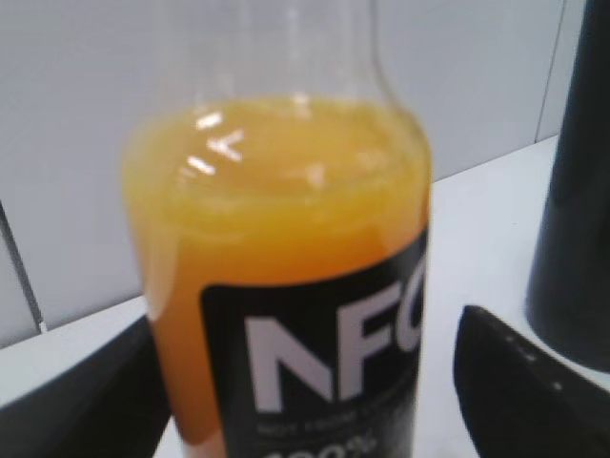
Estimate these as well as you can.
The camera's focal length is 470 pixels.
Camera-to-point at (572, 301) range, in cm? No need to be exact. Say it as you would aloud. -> nineteen centimetres
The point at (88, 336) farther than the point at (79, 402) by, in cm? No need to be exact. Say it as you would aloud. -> fourteen centimetres
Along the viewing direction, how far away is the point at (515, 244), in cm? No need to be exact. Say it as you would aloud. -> twenty-seven centimetres
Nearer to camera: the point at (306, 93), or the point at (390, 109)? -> the point at (306, 93)
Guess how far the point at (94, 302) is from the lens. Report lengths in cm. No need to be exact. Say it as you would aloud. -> twenty-four centimetres
